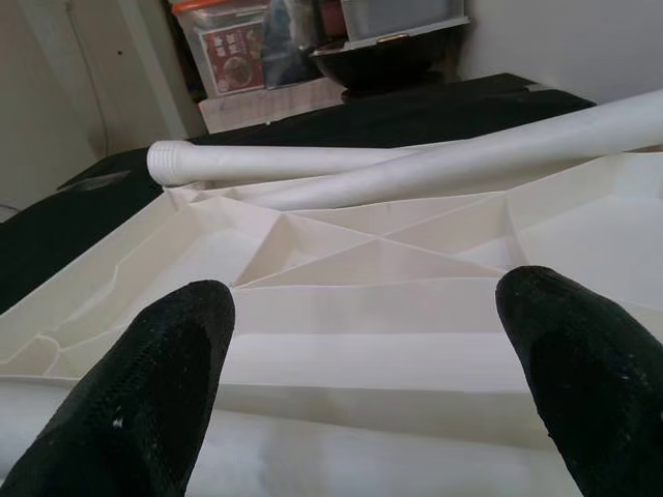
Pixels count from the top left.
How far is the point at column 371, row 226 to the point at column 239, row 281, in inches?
4.3in
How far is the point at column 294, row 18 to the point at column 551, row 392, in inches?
53.4in
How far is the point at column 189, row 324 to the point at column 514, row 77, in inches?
31.4in
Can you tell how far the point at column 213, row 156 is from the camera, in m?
0.450m
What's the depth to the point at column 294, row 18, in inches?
48.7in
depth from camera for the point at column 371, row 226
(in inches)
12.8in
